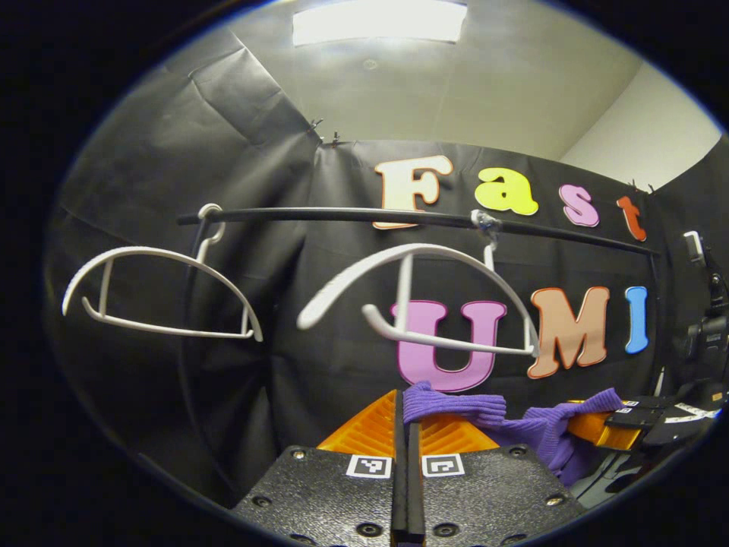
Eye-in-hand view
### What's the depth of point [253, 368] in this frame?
In camera coordinates, point [253, 368] has a depth of 0.519 m.

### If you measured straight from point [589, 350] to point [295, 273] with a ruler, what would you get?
A straight line from point [589, 350] to point [295, 273] would be 0.874 m long.

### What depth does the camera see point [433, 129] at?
Seen from the camera, point [433, 129] lies at a depth of 1.588 m.

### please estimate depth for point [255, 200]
The distance from the camera to point [255, 200] comes out to 0.548 m.

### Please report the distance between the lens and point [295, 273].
Point [295, 273] lies at roughly 0.650 m from the camera.

